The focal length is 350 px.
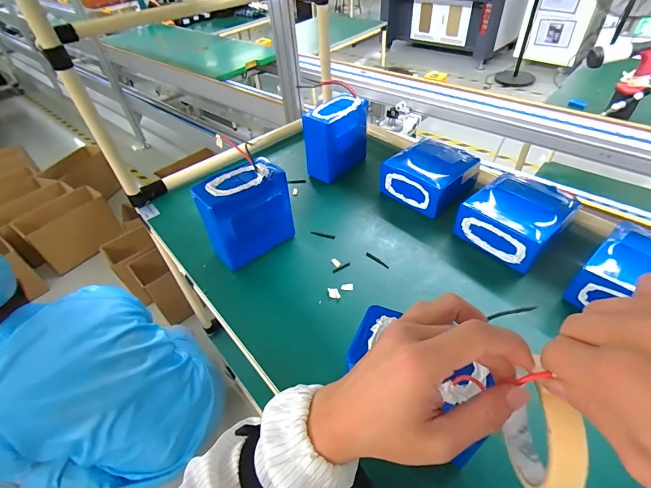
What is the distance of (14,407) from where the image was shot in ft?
2.340

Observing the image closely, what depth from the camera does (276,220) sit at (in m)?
0.623

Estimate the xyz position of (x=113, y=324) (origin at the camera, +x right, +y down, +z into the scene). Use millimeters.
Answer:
(-557, 212, 907)

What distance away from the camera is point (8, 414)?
2.334 feet

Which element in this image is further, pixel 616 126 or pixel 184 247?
pixel 616 126

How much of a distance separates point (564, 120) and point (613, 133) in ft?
0.500

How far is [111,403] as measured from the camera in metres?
0.802

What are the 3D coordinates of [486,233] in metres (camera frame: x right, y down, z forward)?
(0.277, -0.019, 0.594)

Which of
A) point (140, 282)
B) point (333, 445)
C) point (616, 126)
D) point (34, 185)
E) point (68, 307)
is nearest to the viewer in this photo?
point (333, 445)

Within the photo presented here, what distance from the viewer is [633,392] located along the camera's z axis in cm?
13.9

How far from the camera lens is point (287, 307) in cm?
56.5

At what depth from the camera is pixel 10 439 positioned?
0.733 m

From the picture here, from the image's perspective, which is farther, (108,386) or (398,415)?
(108,386)

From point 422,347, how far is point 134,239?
193.7 cm

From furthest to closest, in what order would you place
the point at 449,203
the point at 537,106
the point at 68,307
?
the point at 537,106 > the point at 68,307 > the point at 449,203

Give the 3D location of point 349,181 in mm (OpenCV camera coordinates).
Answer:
(57, -149, 827)

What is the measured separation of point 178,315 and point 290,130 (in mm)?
1186

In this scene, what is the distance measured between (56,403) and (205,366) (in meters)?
0.401

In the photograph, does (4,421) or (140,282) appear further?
(140,282)

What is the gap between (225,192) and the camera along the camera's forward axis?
0.550 metres

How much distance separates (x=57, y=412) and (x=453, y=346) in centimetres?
93.4

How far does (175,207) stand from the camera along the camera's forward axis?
765mm

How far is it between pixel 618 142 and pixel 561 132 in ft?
0.597
